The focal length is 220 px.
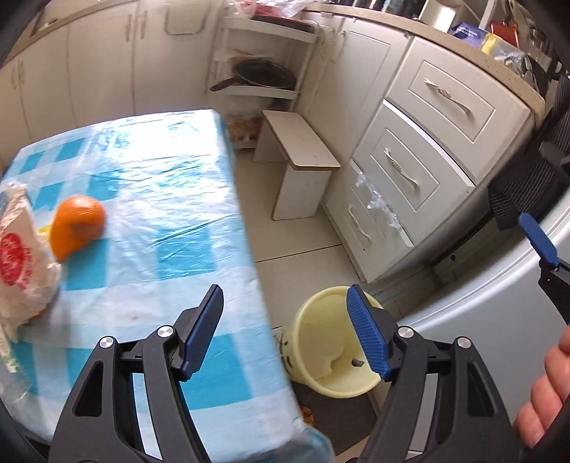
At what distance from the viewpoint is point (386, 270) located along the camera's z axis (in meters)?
0.581

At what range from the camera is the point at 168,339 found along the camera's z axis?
69 millimetres

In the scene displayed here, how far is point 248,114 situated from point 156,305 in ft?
3.038

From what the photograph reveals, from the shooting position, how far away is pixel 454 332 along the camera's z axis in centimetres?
25.8

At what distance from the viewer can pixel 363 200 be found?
0.617m

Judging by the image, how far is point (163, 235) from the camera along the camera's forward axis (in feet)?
0.641

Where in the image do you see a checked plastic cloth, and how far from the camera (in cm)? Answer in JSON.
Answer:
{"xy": [149, 199], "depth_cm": 21.6}

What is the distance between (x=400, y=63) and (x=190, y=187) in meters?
0.573

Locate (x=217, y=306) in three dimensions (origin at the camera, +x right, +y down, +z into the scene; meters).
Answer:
(-0.034, 0.039, 0.106)

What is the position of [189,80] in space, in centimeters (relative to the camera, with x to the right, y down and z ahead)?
(-43.7, -70.2, 77.6)

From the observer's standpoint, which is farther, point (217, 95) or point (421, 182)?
point (217, 95)

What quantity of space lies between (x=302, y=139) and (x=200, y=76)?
0.609m

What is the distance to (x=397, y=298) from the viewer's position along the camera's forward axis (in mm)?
746

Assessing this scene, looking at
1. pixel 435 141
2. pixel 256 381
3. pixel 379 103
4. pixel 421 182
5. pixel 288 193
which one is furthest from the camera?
pixel 288 193

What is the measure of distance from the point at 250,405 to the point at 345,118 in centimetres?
74.1

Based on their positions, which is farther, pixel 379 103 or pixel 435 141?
pixel 379 103

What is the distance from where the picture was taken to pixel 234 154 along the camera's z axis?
38.43 inches

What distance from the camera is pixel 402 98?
0.414 meters
